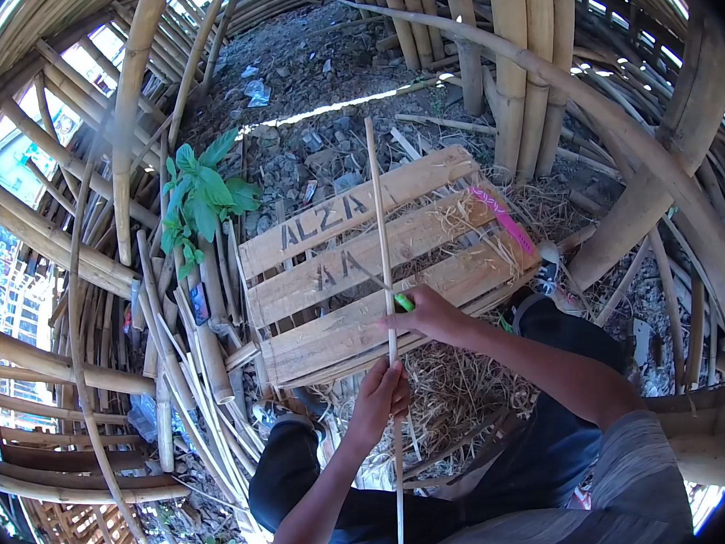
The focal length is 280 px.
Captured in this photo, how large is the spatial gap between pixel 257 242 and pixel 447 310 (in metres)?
0.465

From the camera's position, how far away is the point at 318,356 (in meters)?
0.515

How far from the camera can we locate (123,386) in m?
0.838

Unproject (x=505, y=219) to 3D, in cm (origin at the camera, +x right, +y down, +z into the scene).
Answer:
(29.2, -10.5, 51.9)

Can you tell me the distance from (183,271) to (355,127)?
3.443 ft

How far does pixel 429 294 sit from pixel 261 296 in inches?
14.82

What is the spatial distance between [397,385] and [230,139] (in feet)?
3.442

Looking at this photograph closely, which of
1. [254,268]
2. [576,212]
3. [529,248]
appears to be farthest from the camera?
[576,212]

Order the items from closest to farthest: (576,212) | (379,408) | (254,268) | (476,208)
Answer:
(379,408)
(476,208)
(254,268)
(576,212)

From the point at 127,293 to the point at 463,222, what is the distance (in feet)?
4.773

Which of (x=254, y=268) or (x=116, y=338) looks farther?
(x=116, y=338)

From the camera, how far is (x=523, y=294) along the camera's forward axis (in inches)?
26.66

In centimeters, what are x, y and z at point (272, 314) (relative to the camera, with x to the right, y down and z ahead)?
(-18.6, 8.9, 56.4)

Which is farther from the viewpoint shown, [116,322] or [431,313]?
[116,322]

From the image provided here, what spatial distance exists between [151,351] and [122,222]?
1.782 ft

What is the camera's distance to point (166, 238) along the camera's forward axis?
101.5 cm

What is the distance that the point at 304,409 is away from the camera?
832 millimetres

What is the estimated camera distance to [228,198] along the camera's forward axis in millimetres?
928

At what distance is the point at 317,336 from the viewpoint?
0.530 metres

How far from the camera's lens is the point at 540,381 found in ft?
0.956

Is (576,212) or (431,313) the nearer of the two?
(431,313)

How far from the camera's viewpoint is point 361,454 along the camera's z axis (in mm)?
319

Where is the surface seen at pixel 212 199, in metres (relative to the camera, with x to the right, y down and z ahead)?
(-0.541, -0.262, 0.900)
